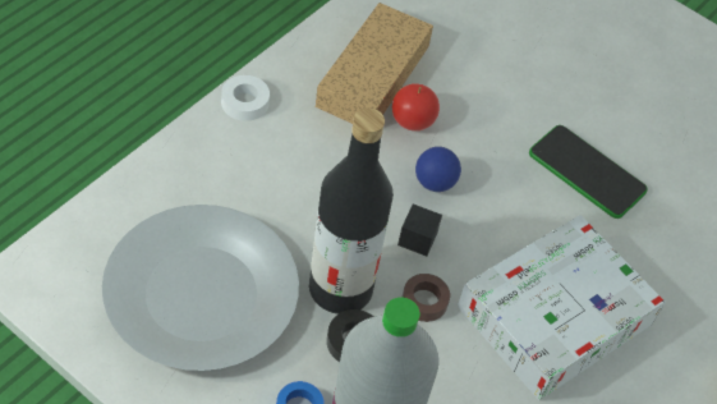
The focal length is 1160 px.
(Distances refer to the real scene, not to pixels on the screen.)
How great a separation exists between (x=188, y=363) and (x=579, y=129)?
61.8cm

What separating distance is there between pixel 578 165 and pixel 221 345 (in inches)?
20.59

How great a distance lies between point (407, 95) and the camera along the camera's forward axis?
147.6 cm

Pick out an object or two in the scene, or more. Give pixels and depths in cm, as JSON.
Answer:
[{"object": "bottle", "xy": [352, 221], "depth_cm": 119.0}, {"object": "box", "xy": [373, 64], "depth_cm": 151.6}]

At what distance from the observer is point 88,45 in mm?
2684

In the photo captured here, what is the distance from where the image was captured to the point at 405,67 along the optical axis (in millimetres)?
1523

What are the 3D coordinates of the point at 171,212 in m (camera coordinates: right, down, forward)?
(-0.220, 0.013, 1.369)

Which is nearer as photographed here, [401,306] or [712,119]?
[401,306]

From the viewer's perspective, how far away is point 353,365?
1025mm

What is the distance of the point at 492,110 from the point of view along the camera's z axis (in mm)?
1547

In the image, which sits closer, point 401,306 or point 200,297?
point 401,306

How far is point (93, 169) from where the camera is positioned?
247.5 cm

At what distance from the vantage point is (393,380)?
1.010 meters

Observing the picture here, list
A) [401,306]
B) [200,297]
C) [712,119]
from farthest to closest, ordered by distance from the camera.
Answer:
[712,119], [200,297], [401,306]

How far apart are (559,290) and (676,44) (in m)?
0.515

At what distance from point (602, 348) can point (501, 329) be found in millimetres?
116

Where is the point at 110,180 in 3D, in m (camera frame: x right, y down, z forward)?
(-0.303, -0.026, 1.416)

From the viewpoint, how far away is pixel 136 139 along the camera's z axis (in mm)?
2534
